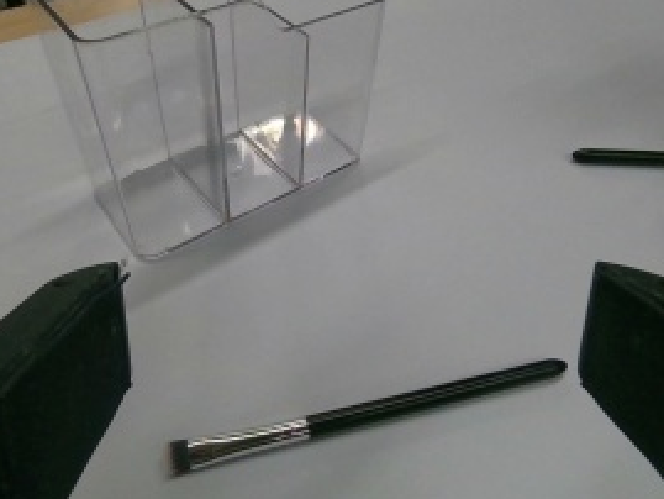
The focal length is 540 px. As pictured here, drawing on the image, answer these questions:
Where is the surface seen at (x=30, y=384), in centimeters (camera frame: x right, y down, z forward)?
(-3.8, 1.7, 6.4)

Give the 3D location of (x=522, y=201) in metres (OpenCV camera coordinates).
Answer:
(0.094, -0.024, 0.273)

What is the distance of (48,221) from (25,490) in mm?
203

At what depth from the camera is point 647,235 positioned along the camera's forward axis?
10.39 inches

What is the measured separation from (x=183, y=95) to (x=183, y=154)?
2.6cm

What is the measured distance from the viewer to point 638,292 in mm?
85

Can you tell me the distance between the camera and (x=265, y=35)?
7.48 inches

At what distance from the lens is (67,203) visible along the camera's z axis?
247 millimetres

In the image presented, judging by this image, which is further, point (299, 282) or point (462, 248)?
point (462, 248)

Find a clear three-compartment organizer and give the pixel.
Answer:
[208, 97]

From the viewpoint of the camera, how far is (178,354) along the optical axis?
19.9cm

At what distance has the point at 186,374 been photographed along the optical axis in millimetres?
194

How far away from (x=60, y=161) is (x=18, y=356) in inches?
9.20

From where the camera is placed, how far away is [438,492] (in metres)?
0.174

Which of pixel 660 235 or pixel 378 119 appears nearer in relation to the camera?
pixel 660 235

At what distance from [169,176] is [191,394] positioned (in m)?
0.082

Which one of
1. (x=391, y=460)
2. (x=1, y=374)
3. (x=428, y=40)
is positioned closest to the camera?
(x=1, y=374)

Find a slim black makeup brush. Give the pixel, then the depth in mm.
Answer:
[369,411], 187 mm

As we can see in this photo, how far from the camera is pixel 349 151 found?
27.3 centimetres
